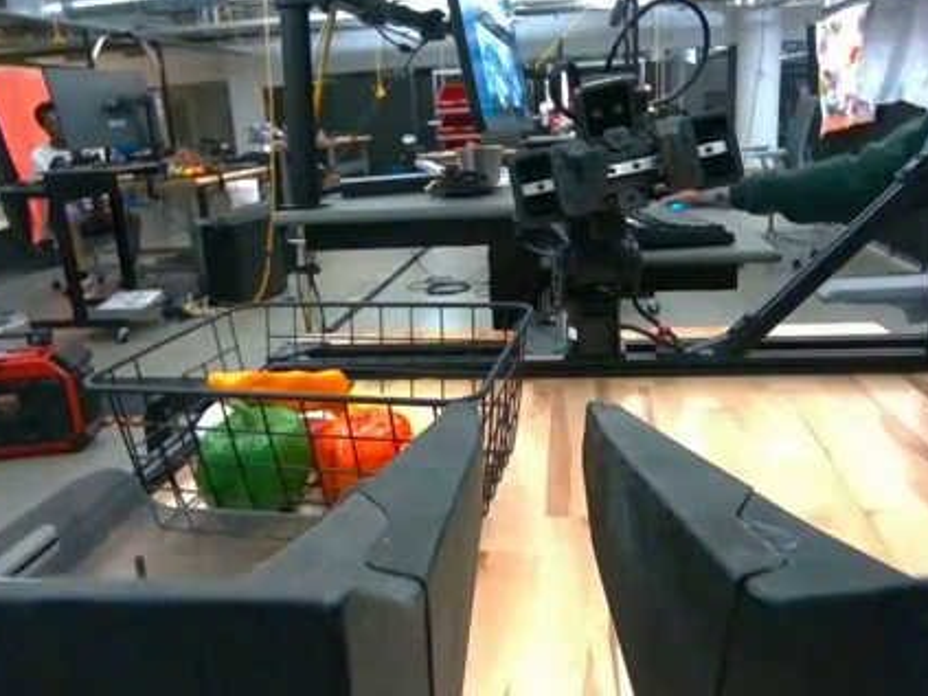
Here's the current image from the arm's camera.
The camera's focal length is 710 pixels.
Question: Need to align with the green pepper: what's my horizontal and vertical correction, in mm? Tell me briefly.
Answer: About 165 millimeters left and 222 millimeters down.

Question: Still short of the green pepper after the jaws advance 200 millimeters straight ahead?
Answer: yes

